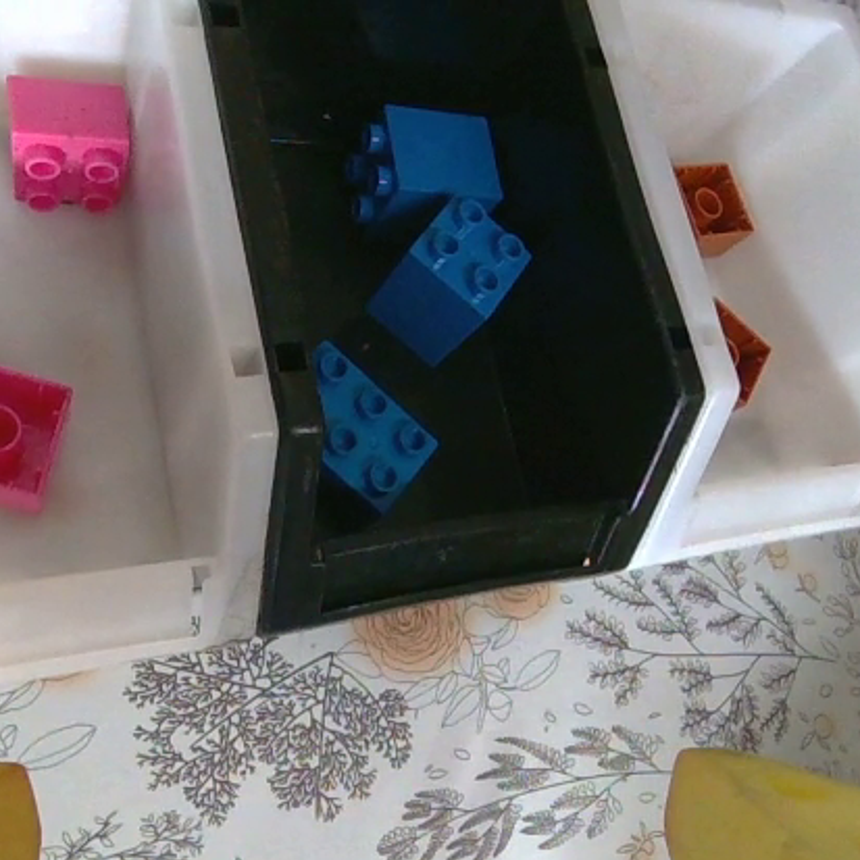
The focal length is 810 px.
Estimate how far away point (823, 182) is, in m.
0.284
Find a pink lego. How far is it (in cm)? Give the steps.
Pixel: (67, 125)
Edge pixels: (68, 82), (68, 203)
Size in the image = 203 − 82 = 121 px
Actual size ≈ 3.4 cm
Distance = focal length × actual size ÷ size in the image = 810 × 3.4 ÷ 121 = 22.8 cm
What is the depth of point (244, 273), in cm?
18.0
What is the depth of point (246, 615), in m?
0.203
